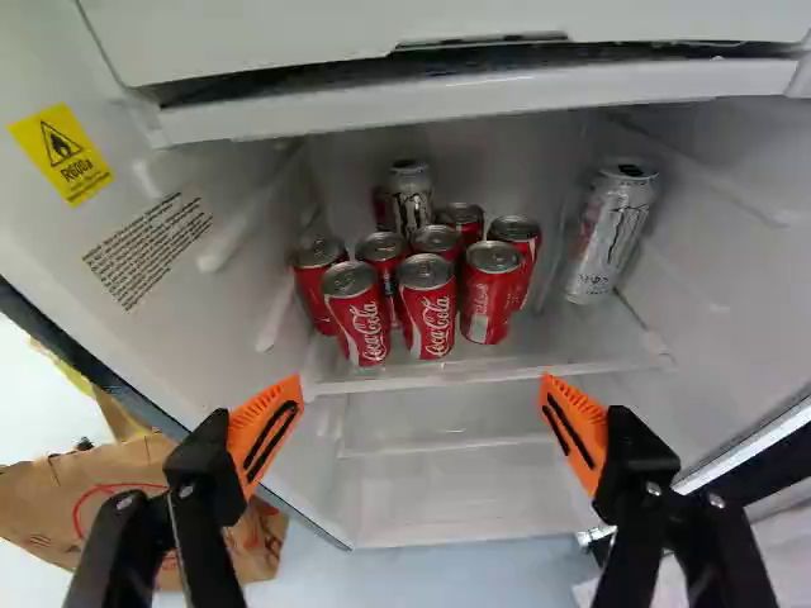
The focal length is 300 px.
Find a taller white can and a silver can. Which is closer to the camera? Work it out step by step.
Taller white can: pixel (610, 234), depth ≈ 30.4 cm
Silver can: pixel (409, 198), depth ≈ 35.1 cm
Compare the depths: 30.4 < 35.1
Closer to the camera: taller white can
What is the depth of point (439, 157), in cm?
41.8
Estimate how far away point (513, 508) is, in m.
0.54
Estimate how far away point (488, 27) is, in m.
0.13
